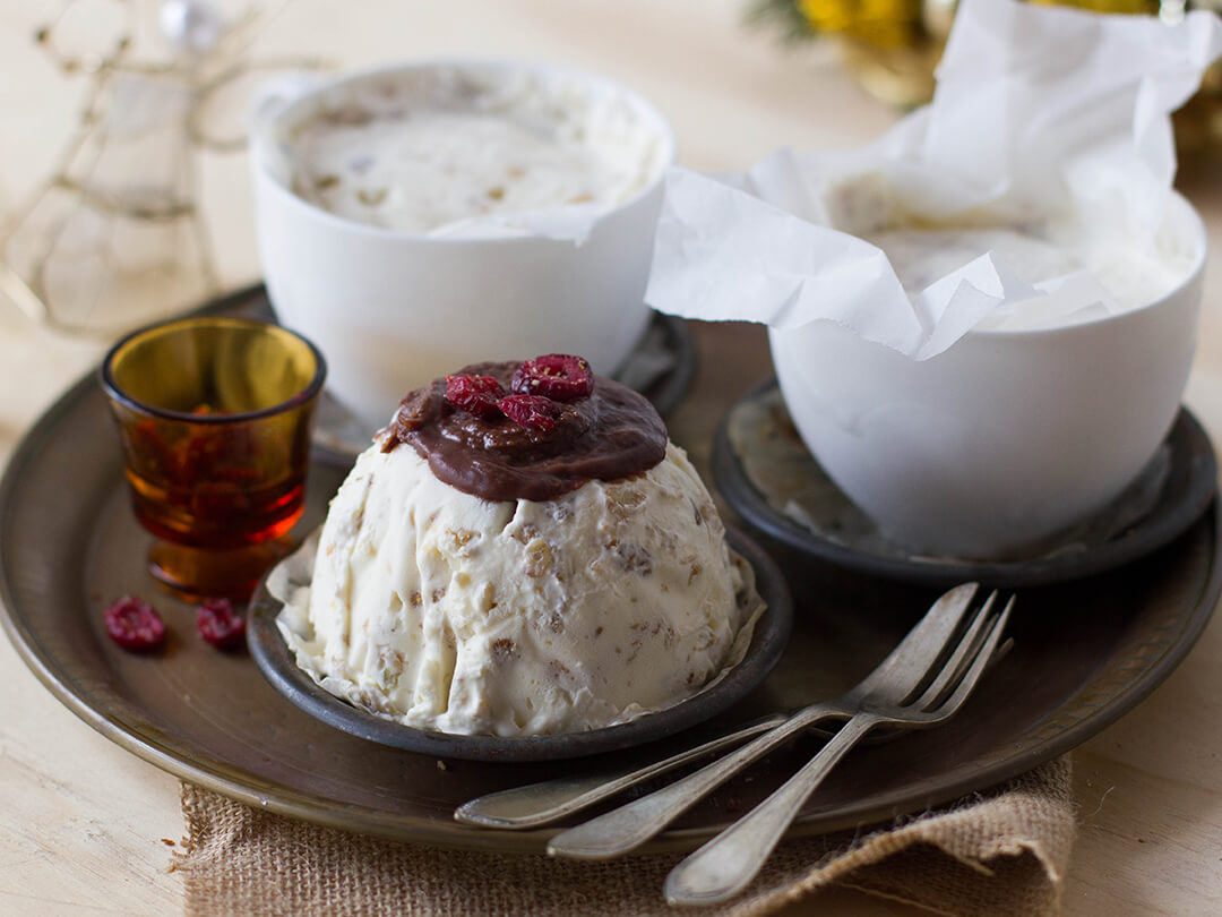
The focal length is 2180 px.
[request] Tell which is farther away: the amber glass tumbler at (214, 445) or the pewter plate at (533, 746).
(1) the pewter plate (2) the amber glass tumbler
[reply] (2)
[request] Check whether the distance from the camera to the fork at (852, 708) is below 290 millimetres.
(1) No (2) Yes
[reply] (1)
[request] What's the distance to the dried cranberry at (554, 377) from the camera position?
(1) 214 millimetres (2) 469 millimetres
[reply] (2)
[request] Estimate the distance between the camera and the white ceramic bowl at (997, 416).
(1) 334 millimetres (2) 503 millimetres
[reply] (2)
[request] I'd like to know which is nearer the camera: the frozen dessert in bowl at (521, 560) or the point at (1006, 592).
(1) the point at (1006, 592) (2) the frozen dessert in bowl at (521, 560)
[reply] (2)
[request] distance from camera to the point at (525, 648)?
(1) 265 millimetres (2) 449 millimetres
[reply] (2)
